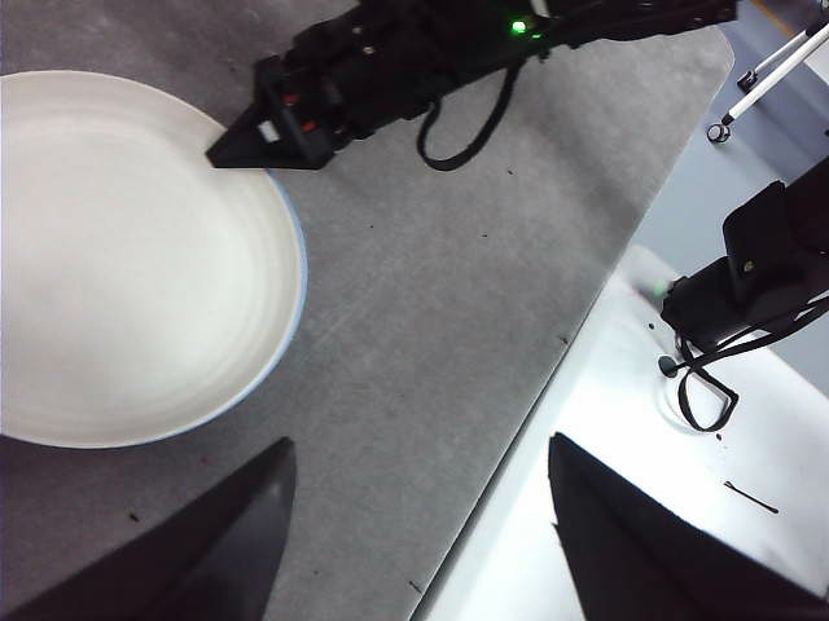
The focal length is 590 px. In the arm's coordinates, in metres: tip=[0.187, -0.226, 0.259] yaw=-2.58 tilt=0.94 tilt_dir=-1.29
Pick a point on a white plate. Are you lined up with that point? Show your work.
White plate: pixel (117, 258)
Where the gripper would land if lowered vertically: (272, 579)
Error right in the picture ≈ -0.108 m
Error up in the picture ≈ 0.152 m
Picture right, in the arm's axes = (cos(yaw), sin(yaw)) = (cos(-2.58), sin(-2.58)) = (-0.846, -0.533)
Picture up, in the arm's axes = (-sin(yaw), cos(yaw)) = (0.533, -0.846)
Move = error right × picture right + error up × picture up = -0.108 × (-0.846, -0.533) + 0.152 × (0.533, -0.846) = (0.172, -0.071) m
New position = tip + move = (0.187, -0.226) + (0.172, -0.071) = (0.359, -0.297) m
Length of the move = √(0.172² + (-0.071)²) = 0.186 m
Lined up (within 0.02 m)? 0.186 ≥ 0.02, so no
